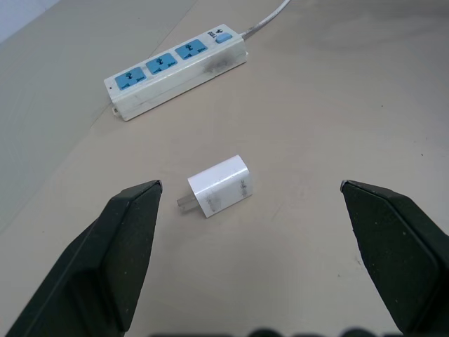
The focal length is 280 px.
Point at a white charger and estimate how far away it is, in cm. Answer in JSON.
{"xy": [221, 186], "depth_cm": 21.3}
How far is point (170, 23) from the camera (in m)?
0.447
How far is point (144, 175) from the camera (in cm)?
27.6
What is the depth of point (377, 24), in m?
0.342
